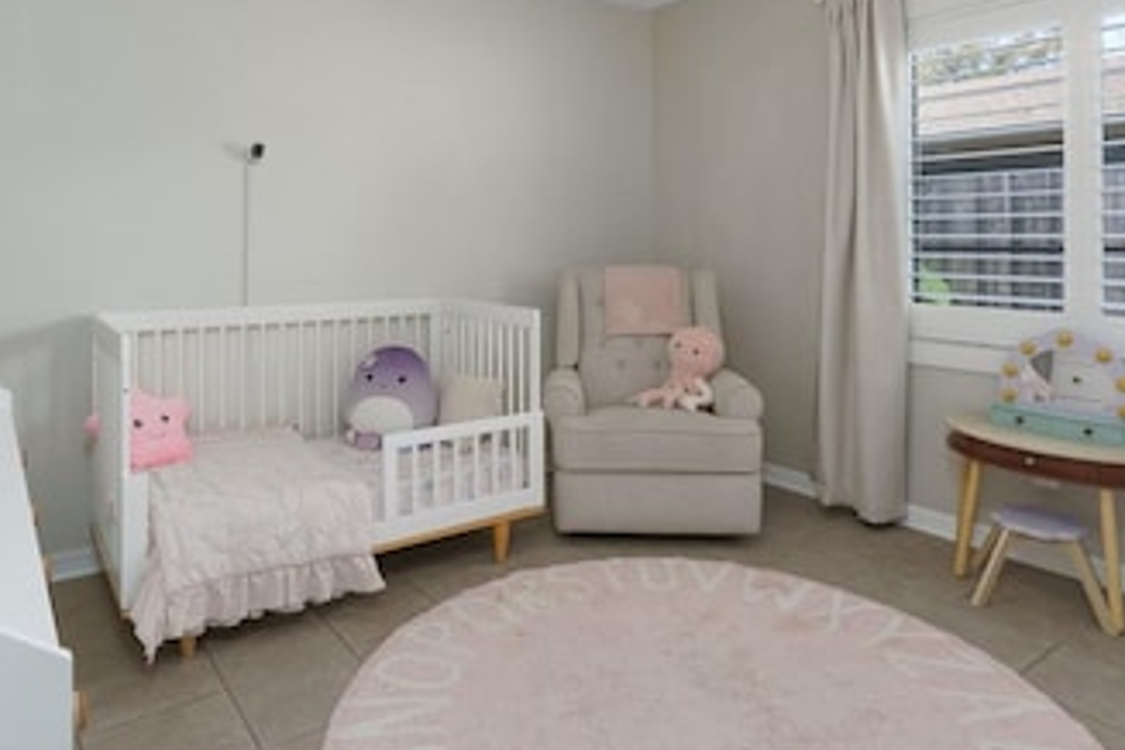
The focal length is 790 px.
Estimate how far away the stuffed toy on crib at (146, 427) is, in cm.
244.9
